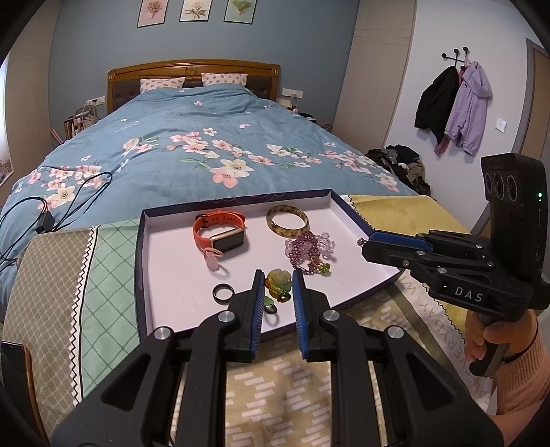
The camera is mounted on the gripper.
**Question:** please estimate depth for point (272, 76)
A rough figure will do.
**Answer:** 1.9 m

**Question:** is point (112, 320) behind point (277, 230) depth-wise
**Answer:** no

**Question:** Who is nearer to the camera, point (301, 111) or point (426, 156)?
**Answer:** point (426, 156)

**Question:** Determine whether point (328, 265) is located at a distance greater than 0.1 m from the camera.
**Answer:** yes

**Question:** From point (277, 230), how far is point (272, 76)? A rough figure will do.
**Answer:** 2.2 m

**Question:** Say how far point (112, 320) is from point (426, 156). A rough figure will do.
**Answer:** 2.0 m

